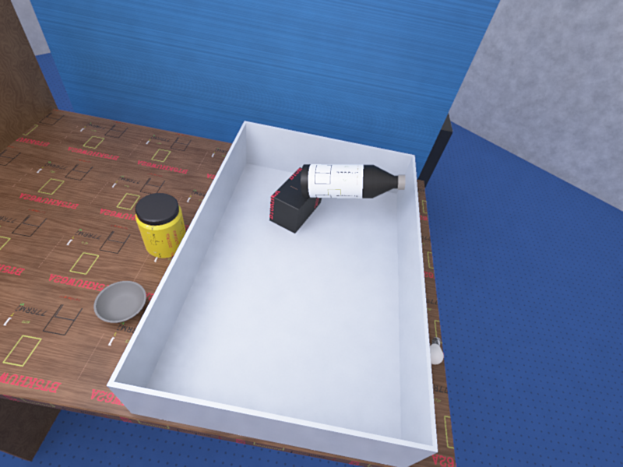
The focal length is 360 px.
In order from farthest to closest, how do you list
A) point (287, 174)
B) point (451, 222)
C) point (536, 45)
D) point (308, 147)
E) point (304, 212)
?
point (536, 45)
point (451, 222)
point (287, 174)
point (308, 147)
point (304, 212)

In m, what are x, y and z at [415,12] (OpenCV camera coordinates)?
(0.219, -0.466, 0.750)

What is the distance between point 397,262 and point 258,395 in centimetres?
38.6

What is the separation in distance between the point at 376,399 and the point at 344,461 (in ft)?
0.33

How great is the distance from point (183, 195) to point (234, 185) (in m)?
0.12

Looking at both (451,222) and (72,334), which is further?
(451,222)

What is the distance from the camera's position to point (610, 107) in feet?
7.26

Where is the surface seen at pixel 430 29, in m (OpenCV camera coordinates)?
(0.257, -0.440, 0.771)

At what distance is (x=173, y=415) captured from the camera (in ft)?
1.58

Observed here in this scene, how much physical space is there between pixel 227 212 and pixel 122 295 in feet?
0.88

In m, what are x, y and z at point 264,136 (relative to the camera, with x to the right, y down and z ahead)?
(-0.111, -0.228, 0.838)

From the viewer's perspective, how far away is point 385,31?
0.79 metres

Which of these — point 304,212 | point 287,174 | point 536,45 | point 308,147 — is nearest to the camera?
point 304,212

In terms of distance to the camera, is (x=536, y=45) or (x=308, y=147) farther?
(x=536, y=45)

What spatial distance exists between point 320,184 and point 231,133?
471 millimetres

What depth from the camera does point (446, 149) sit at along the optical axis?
104.72 inches

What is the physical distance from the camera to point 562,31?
2189mm

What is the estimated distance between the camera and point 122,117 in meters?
1.05

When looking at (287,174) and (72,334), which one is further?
(287,174)

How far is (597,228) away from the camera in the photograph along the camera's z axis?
2.29 metres

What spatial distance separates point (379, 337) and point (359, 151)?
423 millimetres

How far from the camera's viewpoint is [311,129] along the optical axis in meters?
0.99

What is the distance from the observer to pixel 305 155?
0.86 metres
